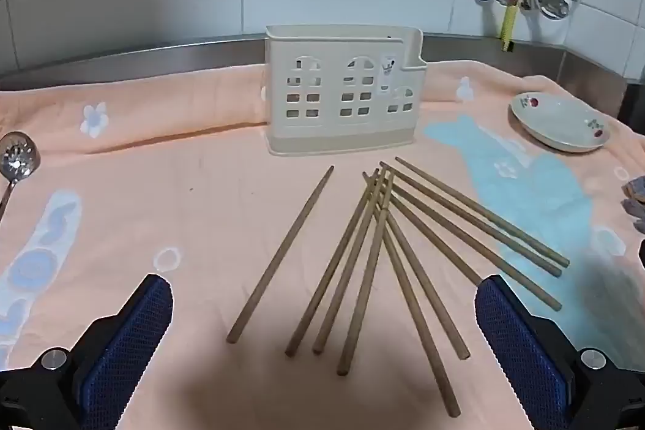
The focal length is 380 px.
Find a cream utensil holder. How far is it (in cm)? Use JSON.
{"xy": [341, 98], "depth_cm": 41.8}
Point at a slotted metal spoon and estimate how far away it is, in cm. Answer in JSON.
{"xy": [8, 175], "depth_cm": 35.7}
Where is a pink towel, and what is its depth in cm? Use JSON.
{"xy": [210, 419], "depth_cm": 18.8}
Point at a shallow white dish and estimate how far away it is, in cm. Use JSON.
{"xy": [558, 122], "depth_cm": 56.5}
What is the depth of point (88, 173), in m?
0.388
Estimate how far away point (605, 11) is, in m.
0.532
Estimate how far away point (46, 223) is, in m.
0.314
